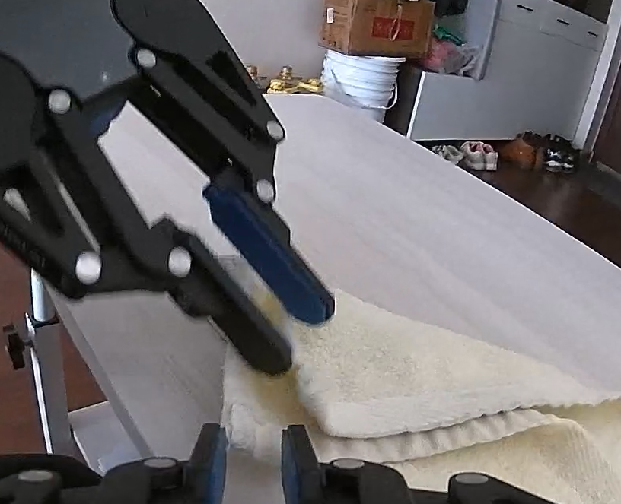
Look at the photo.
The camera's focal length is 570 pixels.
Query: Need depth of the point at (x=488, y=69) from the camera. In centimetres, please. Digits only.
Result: 244.4
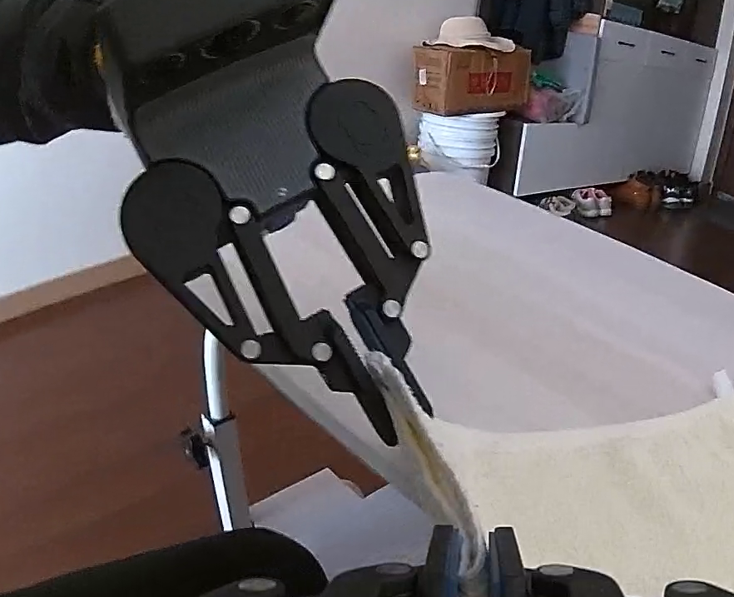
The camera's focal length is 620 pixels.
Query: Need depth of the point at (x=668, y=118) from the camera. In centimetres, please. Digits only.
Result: 289.4
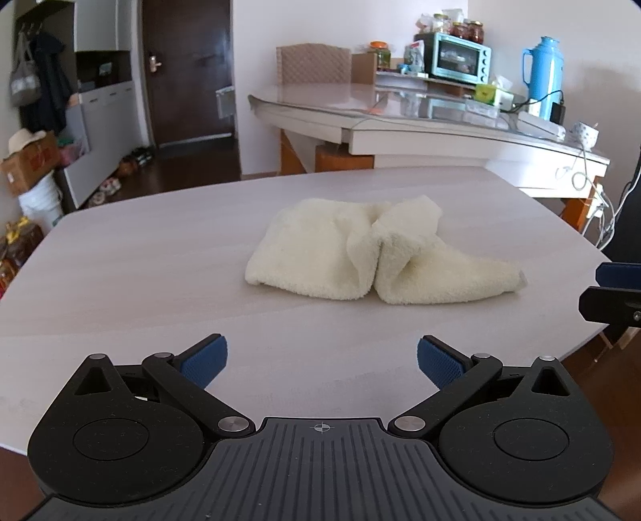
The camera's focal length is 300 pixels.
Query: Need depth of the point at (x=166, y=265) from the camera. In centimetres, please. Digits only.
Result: 26.6
